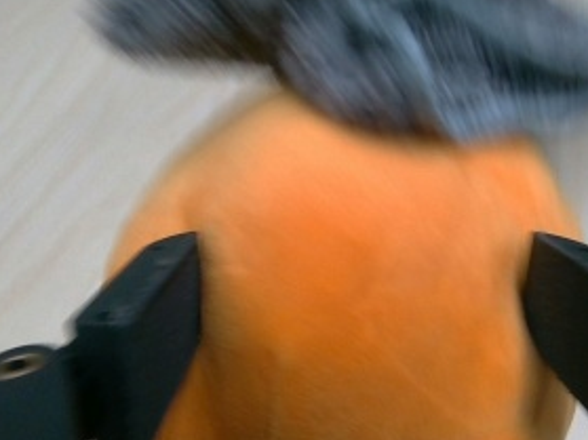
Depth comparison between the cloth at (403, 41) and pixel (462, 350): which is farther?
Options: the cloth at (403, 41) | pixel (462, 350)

the cloth at (403, 41)

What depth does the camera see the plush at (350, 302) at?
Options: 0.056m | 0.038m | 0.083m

0.083m

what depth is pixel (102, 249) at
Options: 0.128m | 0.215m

0.215m

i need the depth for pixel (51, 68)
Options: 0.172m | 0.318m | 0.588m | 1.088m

0.318m

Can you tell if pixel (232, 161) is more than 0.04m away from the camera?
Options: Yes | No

Yes

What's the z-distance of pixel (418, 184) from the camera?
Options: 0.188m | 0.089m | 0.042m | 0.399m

0.089m

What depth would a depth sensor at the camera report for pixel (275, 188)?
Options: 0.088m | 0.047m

0.088m

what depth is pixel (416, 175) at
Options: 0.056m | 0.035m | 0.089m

0.089m

